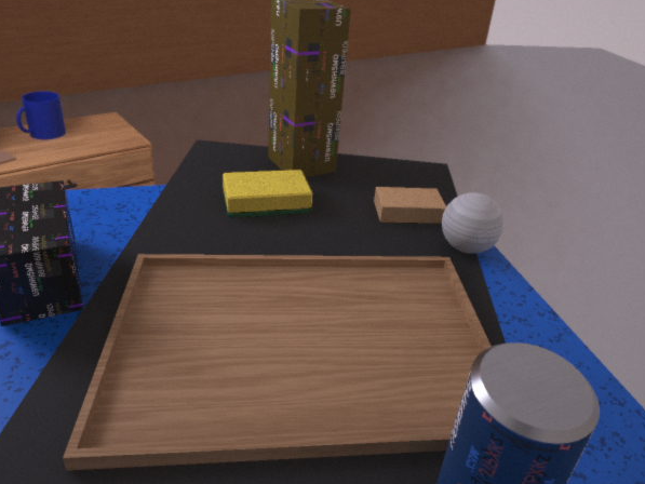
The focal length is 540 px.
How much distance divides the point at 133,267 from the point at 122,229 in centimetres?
9.0

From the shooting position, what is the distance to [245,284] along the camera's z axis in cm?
51.6

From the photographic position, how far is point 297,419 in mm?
392

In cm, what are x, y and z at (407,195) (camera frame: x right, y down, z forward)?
(10.5, -5.8, 64.9)

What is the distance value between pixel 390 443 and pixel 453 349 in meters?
0.120

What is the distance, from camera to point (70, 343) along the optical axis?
44.6 centimetres

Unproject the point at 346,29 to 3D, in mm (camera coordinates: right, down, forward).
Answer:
(29, -253, 629)

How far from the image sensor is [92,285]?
1.661ft

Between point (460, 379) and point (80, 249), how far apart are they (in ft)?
1.266

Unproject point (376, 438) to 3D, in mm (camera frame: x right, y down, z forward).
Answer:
(37, 134, 371)

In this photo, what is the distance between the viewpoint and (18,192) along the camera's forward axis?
50.0 centimetres

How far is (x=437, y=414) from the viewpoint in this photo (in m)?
0.403

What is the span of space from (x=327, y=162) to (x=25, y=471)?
48.3cm

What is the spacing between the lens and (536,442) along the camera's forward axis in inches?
9.87

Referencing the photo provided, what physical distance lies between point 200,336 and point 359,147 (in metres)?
2.536

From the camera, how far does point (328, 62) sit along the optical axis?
64.1 centimetres

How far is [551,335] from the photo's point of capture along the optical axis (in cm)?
48.7
